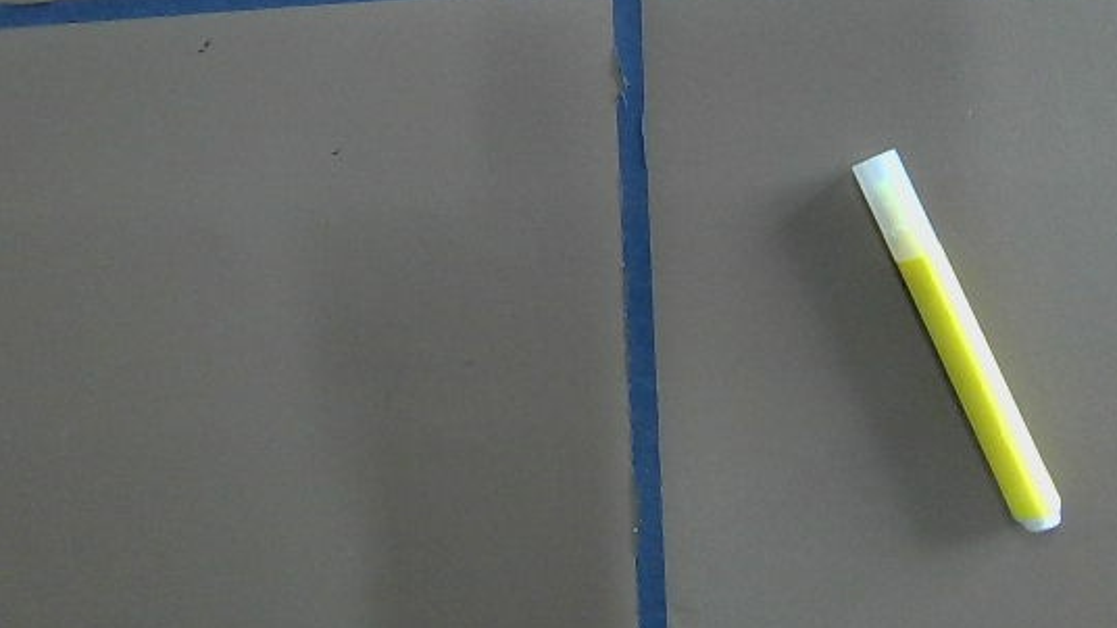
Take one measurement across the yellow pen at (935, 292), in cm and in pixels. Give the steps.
Physical size: about 13.3 cm
Edge pixels: (872, 158), (1046, 528)
Size in the image = sqrt((1046 - 872)^2 + (528 - 158)^2) = 409 px
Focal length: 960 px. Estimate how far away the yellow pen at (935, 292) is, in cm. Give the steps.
Distance = focal length * physical size / size in the image = 960 * 13.3 / 409 = 31.2 cm
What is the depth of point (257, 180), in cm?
35.6
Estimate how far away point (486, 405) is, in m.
0.344
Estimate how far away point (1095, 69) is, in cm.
32.5
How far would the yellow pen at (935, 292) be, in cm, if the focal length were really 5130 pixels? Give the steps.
Distance = focal length * physical size / size in the image = 5130 * 13.3 / 409 = 166.8 cm
